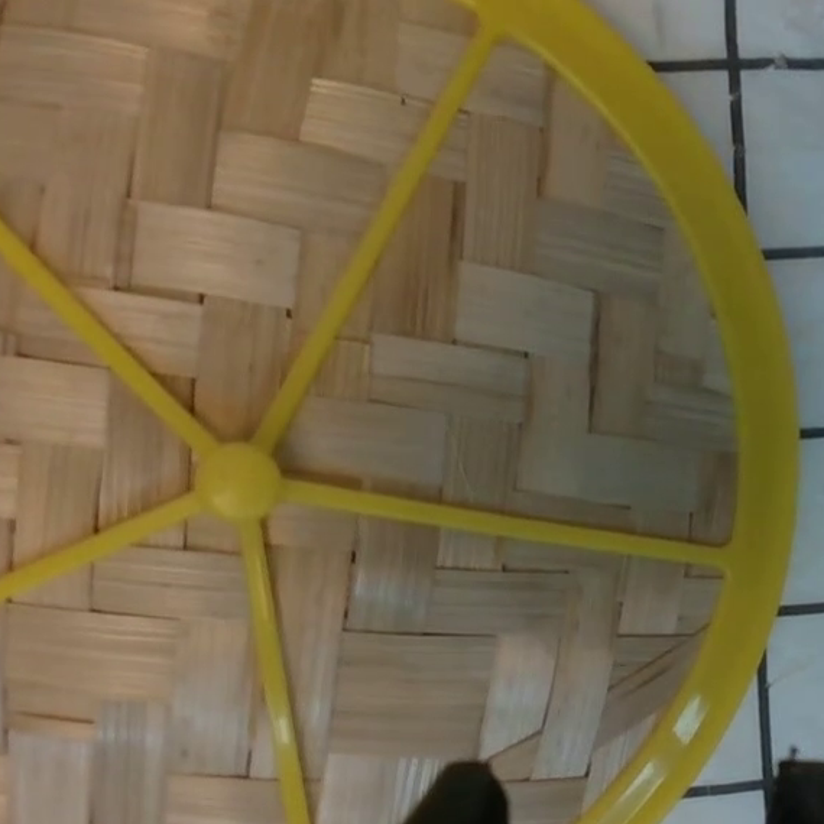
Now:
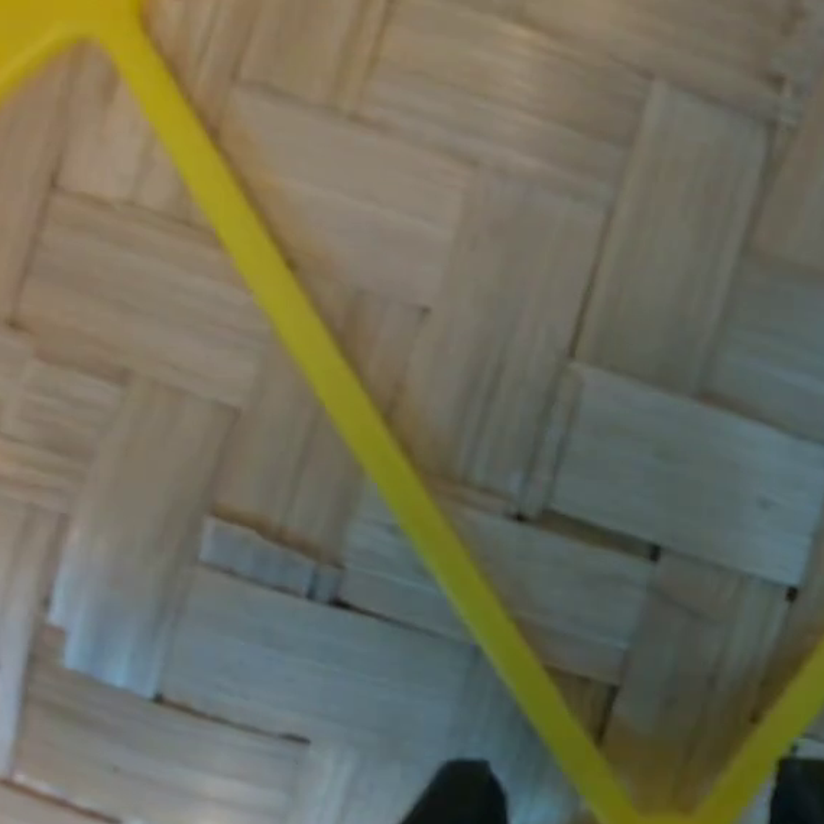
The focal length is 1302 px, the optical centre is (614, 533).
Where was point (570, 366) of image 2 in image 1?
[128, 202]
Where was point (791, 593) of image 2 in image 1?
[288, 312]
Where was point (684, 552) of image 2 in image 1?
[218, 296]
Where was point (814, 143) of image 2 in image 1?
[249, 69]
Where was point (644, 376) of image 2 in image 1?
[174, 204]
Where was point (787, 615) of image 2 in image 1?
[290, 326]
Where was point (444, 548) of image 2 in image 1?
[76, 315]
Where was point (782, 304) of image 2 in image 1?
[248, 155]
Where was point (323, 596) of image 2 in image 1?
[11, 352]
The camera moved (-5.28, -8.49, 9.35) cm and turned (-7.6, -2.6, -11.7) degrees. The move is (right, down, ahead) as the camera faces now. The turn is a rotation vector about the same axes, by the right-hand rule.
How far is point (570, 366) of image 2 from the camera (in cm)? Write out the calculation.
Same point in image 1: (128, 202)
Lens distortion: small
Corrected for the turn = (128, 202) rotated by (7.6, 2.6, 11.7) degrees = (269, -73)
Shift in y = -73 − 366 = -439 px
Pixels from centre = -73 − 533 = -606 px
Depth = (focal length × move down − pixels from centre × move ahead) / shift = (1302 × (-8.49) − (-606) × 9.35) / (-439) = (-11053.98 − (-5666.1)) / (-439) = -5387.88 / (-439) = 12.3 cm
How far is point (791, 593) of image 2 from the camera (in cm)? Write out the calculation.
Same point in image 1: (288, 312)
Lens distortion: small
Corrected for the turn = (288, 312) rotated by (7.6, 2.6, 11.7) degrees = (410, 75)
Shift in y = 75 − 593 = -518 px
Pixels from centre = 75 − 533 = -458 px
Depth = (focal length × move down − pixels from centre × move ahead) / shift = (1302 × (-8.49) − (-458) × 9.35) / (-518) = (-11053.98 − (-4282.3)) / (-518) = -6771.68 / (-518) = 13.1 cm
